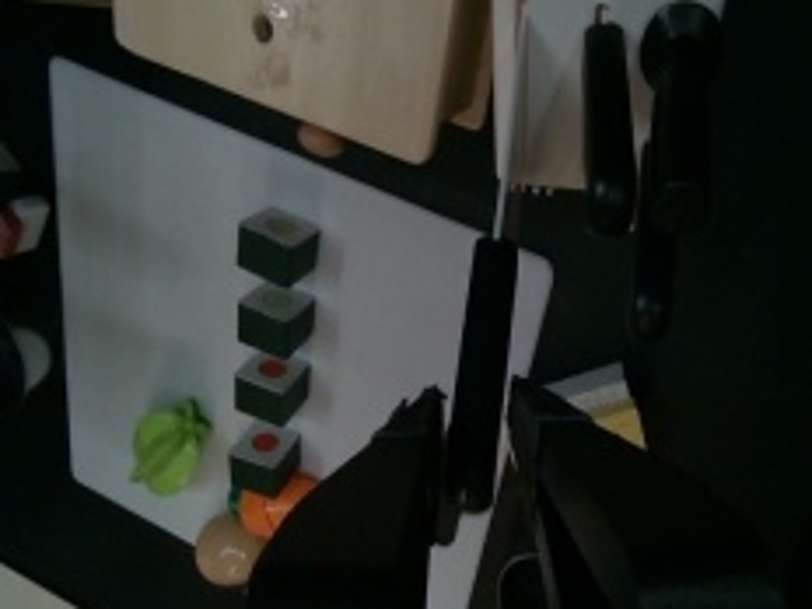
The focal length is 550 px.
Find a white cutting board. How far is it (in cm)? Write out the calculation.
Pixel: (155, 194)
Edges: (135, 511), (283, 152)
Size in the image = √((283 − 135)² + (511 − 152)²) = 388 px
True size ≈ 29.0 cm
Depth = focal length × true size / size in the image = 550 × 29.0 / 388 = 41.1 cm
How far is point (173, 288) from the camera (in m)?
0.40
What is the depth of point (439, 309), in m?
0.35
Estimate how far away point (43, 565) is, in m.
0.54
